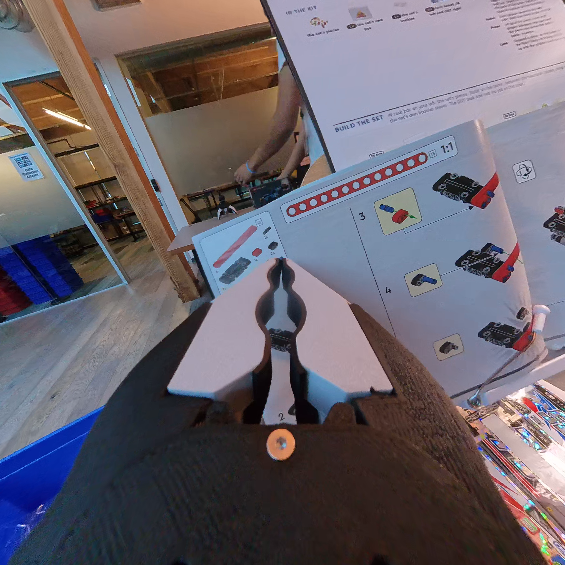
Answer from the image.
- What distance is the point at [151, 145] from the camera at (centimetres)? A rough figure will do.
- approx. 289 cm
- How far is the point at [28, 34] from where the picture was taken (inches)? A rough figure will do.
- approx. 89 in
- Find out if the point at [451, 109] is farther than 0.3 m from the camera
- no
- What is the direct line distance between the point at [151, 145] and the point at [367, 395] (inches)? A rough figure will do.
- approx. 145 in
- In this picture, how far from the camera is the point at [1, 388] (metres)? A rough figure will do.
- approx. 1.90 m
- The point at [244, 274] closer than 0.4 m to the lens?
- yes
